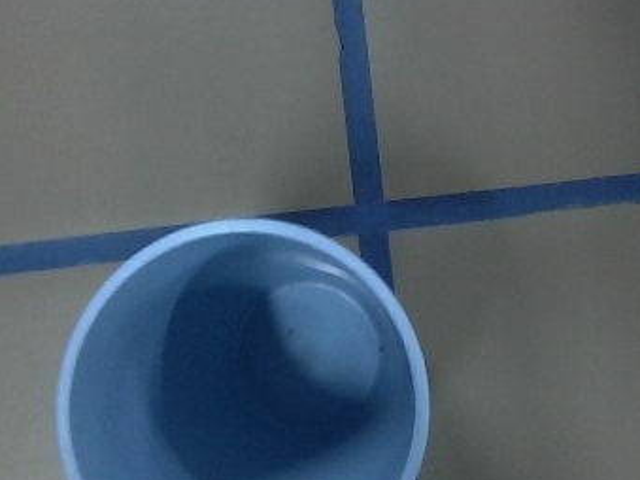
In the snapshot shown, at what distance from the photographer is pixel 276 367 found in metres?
0.287

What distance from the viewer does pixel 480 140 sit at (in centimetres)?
28.5

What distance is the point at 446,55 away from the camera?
0.287m

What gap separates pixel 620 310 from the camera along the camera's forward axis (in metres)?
0.279

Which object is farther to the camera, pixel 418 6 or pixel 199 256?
pixel 418 6

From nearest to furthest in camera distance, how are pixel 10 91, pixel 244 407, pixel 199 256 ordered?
pixel 199 256 < pixel 244 407 < pixel 10 91

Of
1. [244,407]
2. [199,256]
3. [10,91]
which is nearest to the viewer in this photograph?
[199,256]

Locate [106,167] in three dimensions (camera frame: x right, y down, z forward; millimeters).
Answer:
(-70, -24, 297)

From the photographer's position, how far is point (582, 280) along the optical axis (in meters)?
0.280

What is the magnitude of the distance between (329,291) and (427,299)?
0.106ft

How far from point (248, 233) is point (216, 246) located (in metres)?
0.014

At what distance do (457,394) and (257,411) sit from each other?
65 mm

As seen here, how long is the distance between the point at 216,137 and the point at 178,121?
13mm

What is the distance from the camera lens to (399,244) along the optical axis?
0.287 meters

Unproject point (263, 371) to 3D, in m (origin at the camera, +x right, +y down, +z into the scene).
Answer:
(-0.018, 0.043, 0.286)

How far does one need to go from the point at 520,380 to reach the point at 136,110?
0.154 metres

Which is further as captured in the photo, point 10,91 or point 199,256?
point 10,91

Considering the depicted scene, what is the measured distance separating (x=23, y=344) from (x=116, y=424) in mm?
104

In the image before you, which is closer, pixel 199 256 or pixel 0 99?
pixel 199 256

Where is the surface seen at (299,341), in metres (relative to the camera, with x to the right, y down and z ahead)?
(-0.007, 0.033, 0.288)

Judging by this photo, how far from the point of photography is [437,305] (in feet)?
0.934

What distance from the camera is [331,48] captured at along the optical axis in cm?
29.1

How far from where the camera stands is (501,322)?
0.282 metres
